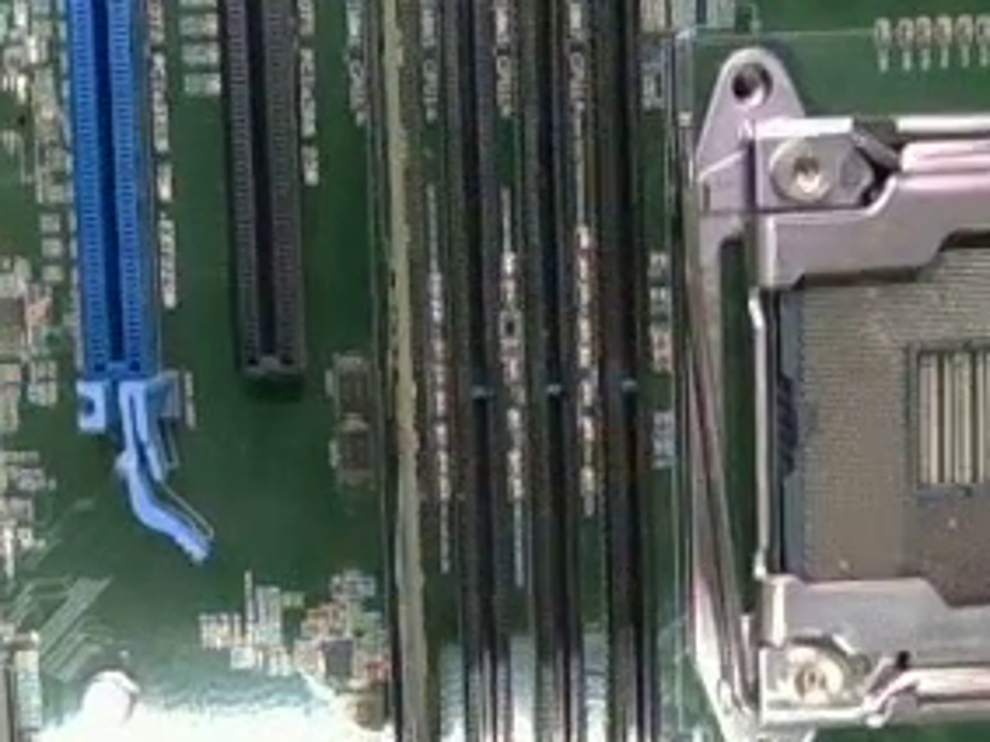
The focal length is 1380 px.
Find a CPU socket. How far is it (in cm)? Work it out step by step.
Position in the image: (977, 404)
Edges: (957, 118), (974, 720)
Size in the image = √((974 - 957)² + (720 - 118)²) = 602 px
Actual size ≈ 8.3 cm
Distance = focal length × actual size / size in the image = 1380 × 8.3 / 602 = 19.0 cm
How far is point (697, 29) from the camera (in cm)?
18.9
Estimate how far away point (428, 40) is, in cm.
19.0
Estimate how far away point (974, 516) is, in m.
0.19
